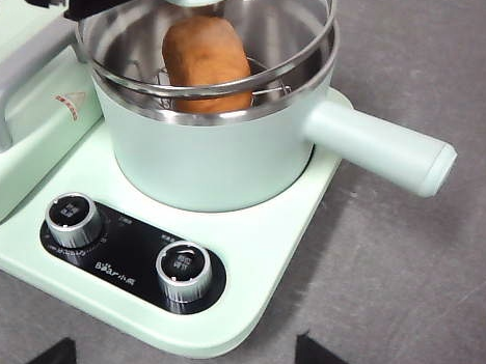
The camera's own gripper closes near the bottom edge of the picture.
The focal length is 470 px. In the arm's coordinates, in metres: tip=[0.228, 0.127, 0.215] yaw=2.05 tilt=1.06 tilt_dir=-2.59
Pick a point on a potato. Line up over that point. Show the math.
Potato: at (206, 54)
Where the gripper would land: below the picture
Error right in the picture ≈ 0.008 m
Error up in the picture ≈ 0.220 m
Picture right, in the arm's axes = (cos(yaw), sin(yaw)) = (cos(2.05), sin(2.05)) = (-0.461, 0.887)
Picture up, in the arm's axes = (-sin(yaw), cos(yaw)) = (-0.887, -0.461)
Move = error right · picture right + error up · picture up = 0.008 · (-0.461, 0.887) + 0.220 · (-0.887, -0.461) = (-0.199, -0.094) m
Target = tip + move = (0.228, 0.127) + (-0.199, -0.094) = (0.029, 0.033) m
Length of the move = √((-0.199)² + (-0.094)²) = 0.220 m
Already lined up (within 0.02 m)? 0.220 ≥ 0.02, so no
